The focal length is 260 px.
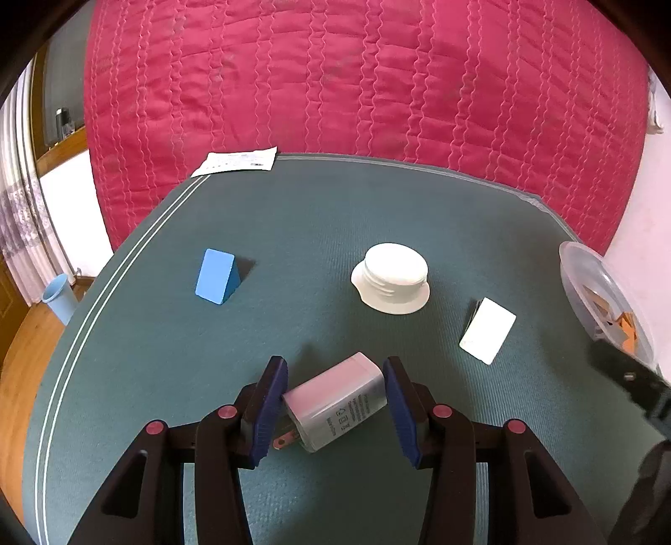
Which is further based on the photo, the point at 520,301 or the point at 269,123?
the point at 269,123

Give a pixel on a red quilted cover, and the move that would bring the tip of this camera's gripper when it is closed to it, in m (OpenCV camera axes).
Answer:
(357, 84), offset (0.038, -0.423, 0.230)

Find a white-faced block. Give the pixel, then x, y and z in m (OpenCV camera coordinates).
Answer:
(487,330), at (0.107, 0.026, 0.159)

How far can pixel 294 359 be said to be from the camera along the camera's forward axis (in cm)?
15.5

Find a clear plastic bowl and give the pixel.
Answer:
(587, 277)

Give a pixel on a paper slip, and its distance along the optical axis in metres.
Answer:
(237, 162), 0.388 metres

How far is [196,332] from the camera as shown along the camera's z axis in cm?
16.1

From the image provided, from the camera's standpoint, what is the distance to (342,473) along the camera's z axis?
0.11 meters

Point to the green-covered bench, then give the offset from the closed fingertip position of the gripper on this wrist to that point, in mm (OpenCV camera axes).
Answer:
[336, 218], offset (0, -117, 143)

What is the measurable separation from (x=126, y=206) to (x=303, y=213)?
58.0 cm

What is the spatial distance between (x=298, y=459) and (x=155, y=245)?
0.827 feet

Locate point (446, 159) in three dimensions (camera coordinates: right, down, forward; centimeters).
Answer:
(22.9, -28.2, 45.2)

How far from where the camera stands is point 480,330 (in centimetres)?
16.1

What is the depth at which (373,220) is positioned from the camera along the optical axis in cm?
27.7

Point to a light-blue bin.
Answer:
[57,296]

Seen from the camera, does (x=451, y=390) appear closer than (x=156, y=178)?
Yes

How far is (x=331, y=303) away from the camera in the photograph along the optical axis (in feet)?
0.62

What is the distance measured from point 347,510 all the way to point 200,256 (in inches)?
9.11

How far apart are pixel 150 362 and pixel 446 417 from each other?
0.583ft

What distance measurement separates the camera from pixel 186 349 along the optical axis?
0.493 feet

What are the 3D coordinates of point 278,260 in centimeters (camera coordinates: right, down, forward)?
(-5.0, -2.9, 21.8)

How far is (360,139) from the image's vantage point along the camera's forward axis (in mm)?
436

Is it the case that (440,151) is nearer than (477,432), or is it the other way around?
(477,432)
